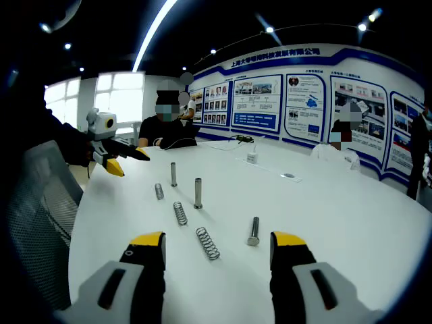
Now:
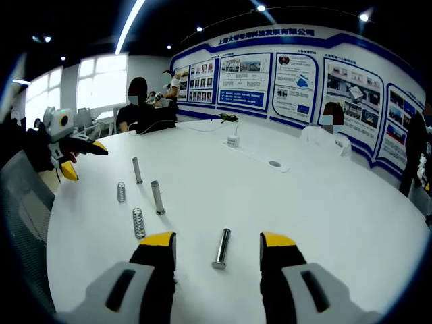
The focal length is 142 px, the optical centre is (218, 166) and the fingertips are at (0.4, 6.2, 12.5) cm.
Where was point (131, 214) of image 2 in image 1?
[172, 207]
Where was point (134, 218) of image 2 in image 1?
[175, 210]
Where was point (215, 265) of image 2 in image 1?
[250, 241]
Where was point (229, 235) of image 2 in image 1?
[258, 221]
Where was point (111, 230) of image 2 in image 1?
[152, 219]
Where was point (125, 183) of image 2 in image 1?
[161, 184]
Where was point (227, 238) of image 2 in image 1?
[257, 223]
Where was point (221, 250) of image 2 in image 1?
[253, 230]
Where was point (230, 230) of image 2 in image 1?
[258, 218]
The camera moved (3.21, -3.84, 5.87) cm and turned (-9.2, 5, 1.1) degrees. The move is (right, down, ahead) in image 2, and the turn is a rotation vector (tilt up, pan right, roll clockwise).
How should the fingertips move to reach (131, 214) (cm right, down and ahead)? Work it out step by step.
In image 1: (172, 207)
Lens distortion: too large to triangulate
Estimated depth ≈ 19.0 cm
Right of the camera ≈ -14.0 cm
Down from the camera ≈ 7.8 cm
Offset = (right, down, depth) - fingertips = (-14.0, 7.8, 19.0) - (0.4, 6.2, 12.5) = (-14.4, 1.6, 6.5) cm
Between the fingers? no
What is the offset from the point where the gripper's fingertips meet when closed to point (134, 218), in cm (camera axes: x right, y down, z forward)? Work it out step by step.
In image 1: (175, 210)
Lens distortion: too large to triangulate
Estimated depth ≈ 17.8 cm
Right of the camera ≈ -12.7 cm
Down from the camera ≈ 7.8 cm
Offset = (right, down, depth) - fingertips = (-12.7, 7.8, 17.8) - (0.4, 6.2, 12.5) = (-13.1, 1.6, 5.3) cm
Between the fingers? no
